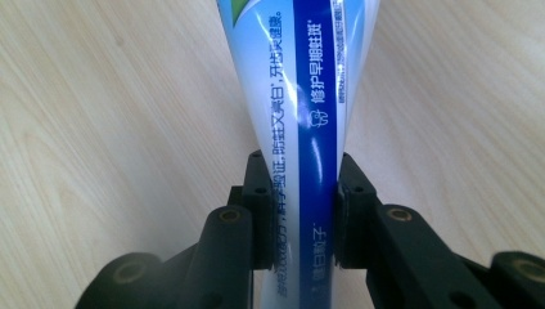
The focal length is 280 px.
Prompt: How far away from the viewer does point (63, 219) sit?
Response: about 6.7 in

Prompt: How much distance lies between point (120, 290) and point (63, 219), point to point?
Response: about 6.2 in

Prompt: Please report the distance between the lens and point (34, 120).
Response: about 7.0 in

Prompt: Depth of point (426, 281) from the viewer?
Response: about 1.9 in

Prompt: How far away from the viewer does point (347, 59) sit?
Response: about 3.0 in

